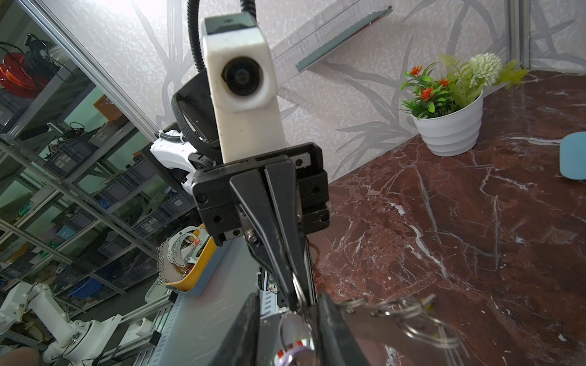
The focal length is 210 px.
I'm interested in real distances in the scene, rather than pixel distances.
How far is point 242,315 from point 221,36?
0.383 feet

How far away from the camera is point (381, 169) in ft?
1.968

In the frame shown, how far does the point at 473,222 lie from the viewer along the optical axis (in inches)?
14.44

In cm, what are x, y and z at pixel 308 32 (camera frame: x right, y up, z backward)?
(5.8, 35.1, -50.7)

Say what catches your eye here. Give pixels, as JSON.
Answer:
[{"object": "lilac key", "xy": [290, 356]}, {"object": "keyring", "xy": [408, 313]}]

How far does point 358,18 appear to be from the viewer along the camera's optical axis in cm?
47.2

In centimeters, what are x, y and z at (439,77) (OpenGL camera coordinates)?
(33.7, 21.8, -44.8)

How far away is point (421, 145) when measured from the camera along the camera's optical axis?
574mm

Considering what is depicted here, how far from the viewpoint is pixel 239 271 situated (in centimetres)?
62.9

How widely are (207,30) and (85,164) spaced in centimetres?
270.8

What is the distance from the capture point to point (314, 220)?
0.572 feet

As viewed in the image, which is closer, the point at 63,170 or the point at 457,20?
the point at 457,20

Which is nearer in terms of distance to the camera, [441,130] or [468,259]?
[468,259]

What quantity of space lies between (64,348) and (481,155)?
4.234 feet

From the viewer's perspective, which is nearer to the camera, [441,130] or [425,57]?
[441,130]

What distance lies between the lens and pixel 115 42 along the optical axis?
566mm

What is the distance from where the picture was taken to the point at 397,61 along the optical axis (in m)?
0.598

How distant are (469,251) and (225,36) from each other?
0.445 meters
